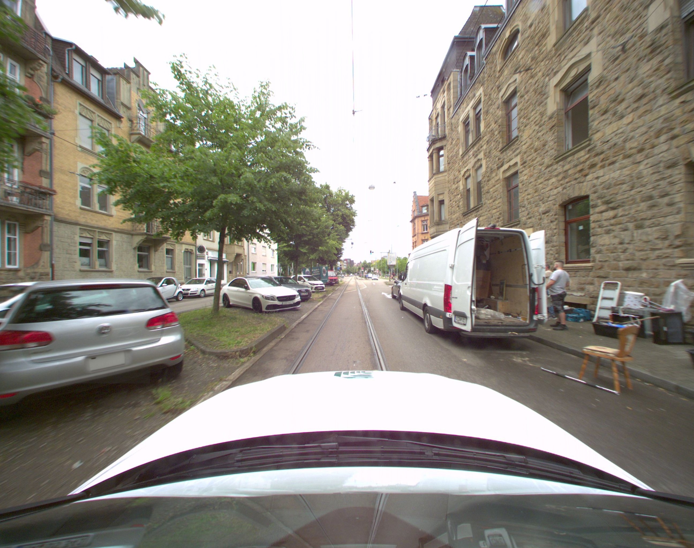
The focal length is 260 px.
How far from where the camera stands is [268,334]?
19.4ft

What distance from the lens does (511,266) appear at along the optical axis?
6152 mm

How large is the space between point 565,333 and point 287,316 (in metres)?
8.09

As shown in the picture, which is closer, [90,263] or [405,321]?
[405,321]

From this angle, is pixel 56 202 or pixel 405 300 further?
pixel 56 202

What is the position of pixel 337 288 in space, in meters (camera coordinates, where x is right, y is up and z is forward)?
(-1.54, -1.67, 27.25)

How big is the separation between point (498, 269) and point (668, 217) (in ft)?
10.8

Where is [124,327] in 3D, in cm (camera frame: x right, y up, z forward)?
(-268, -64, 305)

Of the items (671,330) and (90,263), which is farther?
(90,263)

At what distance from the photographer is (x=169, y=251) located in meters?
22.1

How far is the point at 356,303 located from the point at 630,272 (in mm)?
9881

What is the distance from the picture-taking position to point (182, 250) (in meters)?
22.9

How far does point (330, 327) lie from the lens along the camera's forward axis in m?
7.50

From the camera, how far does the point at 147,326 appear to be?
3.26m

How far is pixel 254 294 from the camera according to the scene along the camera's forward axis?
10.4 meters

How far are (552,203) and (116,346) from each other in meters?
11.3

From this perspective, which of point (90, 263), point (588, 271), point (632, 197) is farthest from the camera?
point (90, 263)

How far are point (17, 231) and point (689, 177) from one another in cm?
2278

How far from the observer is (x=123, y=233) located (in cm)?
1710

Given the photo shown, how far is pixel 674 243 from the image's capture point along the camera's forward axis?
5.35m

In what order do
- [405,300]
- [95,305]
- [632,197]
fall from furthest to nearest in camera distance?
[405,300], [632,197], [95,305]

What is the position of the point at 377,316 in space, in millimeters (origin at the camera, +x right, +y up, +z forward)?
(943, -1584, 9469)

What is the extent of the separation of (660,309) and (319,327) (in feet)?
25.0
